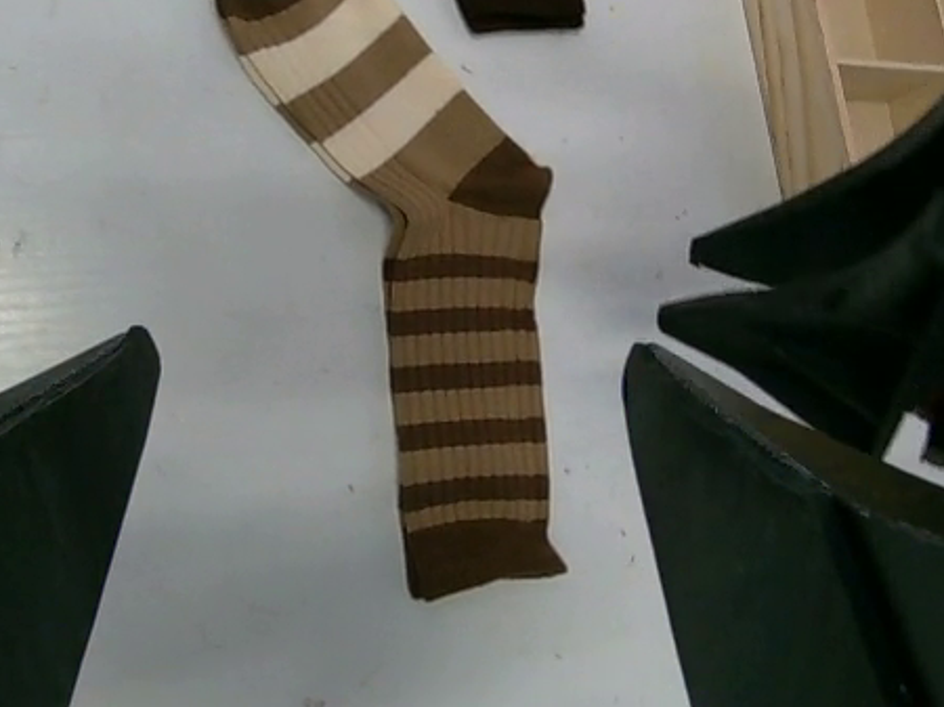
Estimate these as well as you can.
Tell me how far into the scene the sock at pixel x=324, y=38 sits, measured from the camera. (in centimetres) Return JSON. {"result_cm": 37.2}
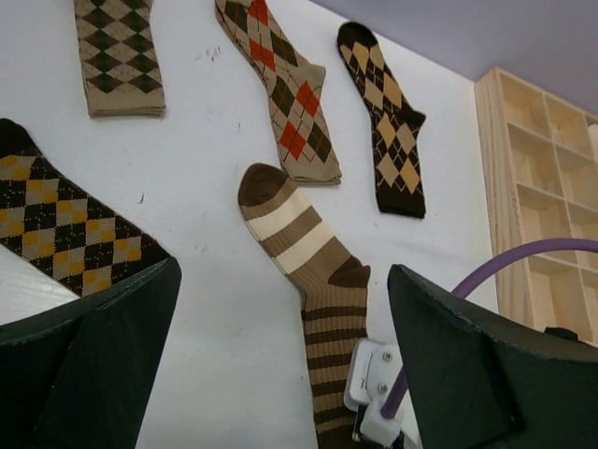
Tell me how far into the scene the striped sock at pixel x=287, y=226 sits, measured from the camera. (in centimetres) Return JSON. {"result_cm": 41.0}
